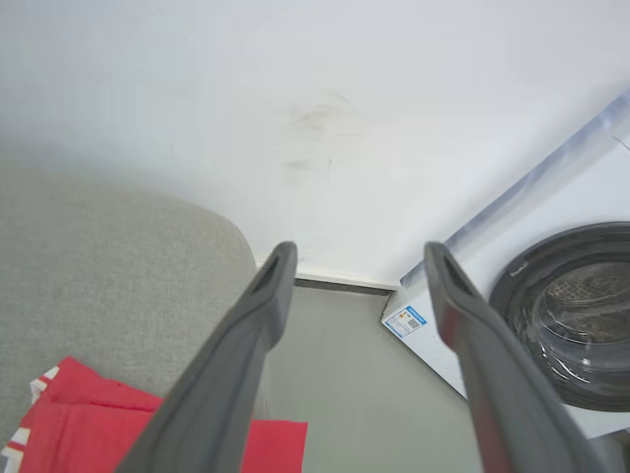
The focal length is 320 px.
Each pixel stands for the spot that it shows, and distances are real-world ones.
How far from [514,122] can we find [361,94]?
30.9 centimetres

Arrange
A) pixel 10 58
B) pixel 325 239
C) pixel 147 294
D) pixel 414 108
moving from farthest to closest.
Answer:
pixel 325 239 > pixel 414 108 > pixel 10 58 > pixel 147 294

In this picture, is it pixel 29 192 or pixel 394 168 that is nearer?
pixel 29 192

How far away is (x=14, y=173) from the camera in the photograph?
0.33 meters

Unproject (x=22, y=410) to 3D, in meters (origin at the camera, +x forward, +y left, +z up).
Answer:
(0.221, 0.189, -0.112)

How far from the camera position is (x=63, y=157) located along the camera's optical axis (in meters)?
0.49

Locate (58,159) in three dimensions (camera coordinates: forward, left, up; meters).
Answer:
(0.492, 0.366, 0.111)

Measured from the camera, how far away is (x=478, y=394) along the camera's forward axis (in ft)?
0.22

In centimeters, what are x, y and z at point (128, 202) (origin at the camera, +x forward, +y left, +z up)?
(37.2, 20.1, 3.7)

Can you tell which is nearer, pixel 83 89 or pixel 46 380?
pixel 46 380

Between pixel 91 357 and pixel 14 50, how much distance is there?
37.1 cm

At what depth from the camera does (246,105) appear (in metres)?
0.47

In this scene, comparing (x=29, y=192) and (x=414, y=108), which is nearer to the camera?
(x=29, y=192)

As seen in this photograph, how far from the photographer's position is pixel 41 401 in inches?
8.47

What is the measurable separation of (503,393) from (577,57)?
66.4 centimetres

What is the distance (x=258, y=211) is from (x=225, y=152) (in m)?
0.14

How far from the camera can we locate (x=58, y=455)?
199 mm

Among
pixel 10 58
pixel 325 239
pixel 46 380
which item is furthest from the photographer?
pixel 325 239

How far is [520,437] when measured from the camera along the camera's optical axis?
54 mm

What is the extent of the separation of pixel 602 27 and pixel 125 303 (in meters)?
0.75

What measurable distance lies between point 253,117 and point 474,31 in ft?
1.14

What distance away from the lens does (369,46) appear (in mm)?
434

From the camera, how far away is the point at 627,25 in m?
0.44
